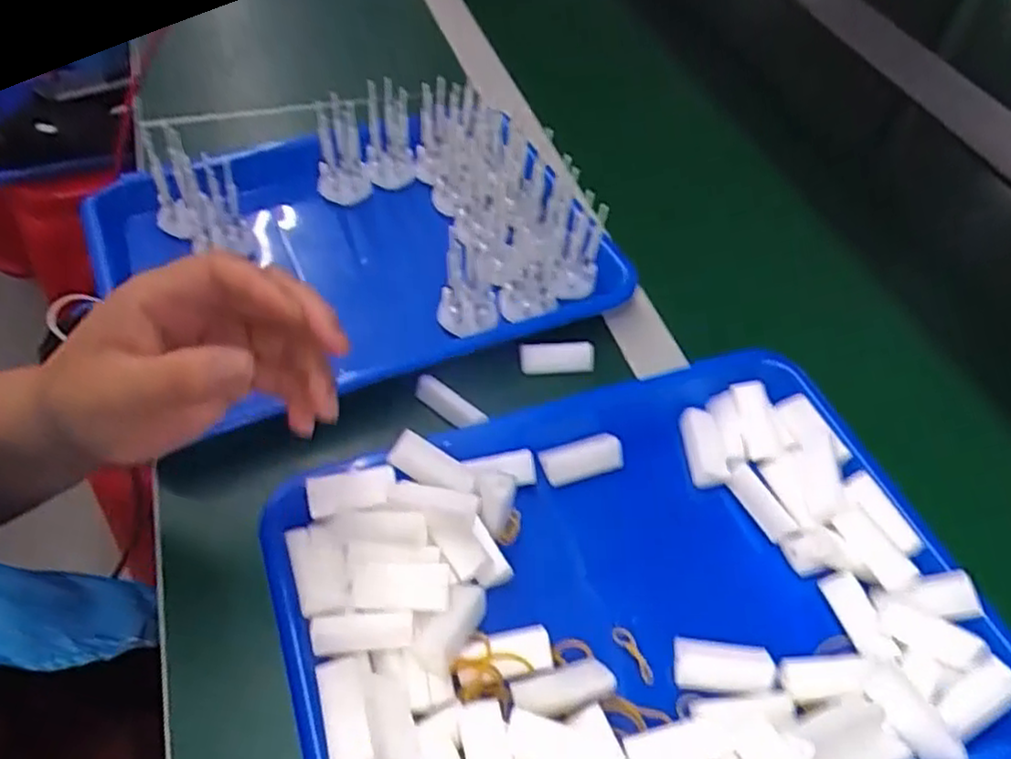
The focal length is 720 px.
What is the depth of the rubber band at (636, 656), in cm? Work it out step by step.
Edge pixels: (614, 627), (653, 683)
Physical size ≈ 3.3 cm
Size in pixels = √((653 - 614)² + (683 - 627)²) = 68 px
Distance = focal length × physical size / size in pixels = 720 × 3.3 / 68 = 34.9 cm
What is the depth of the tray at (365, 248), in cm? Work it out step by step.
Edge pixels: (98, 290), (553, 168)
Physical size ≈ 32.0 cm
Size in pixels = √((553 - 98)² + (290 - 168)²) = 471 px
Distance = focal length × physical size / size in pixels = 720 × 32.0 / 471 = 48.9 cm
